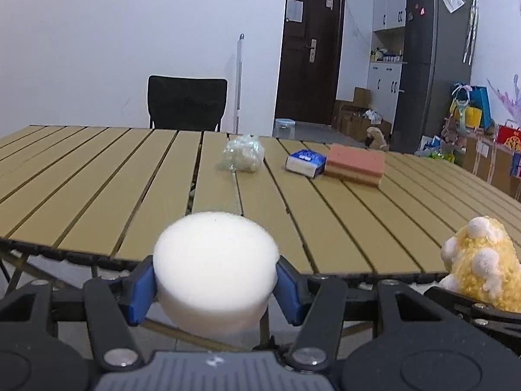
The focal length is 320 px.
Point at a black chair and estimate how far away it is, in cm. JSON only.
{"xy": [187, 103], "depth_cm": 143.4}
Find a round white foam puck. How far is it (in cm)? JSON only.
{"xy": [215, 277], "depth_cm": 12.1}
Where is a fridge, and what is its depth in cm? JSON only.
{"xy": [434, 64], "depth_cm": 221.2}
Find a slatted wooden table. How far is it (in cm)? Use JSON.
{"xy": [88, 189], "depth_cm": 40.0}
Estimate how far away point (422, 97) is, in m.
2.400
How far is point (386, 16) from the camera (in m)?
3.273
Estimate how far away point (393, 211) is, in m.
0.402
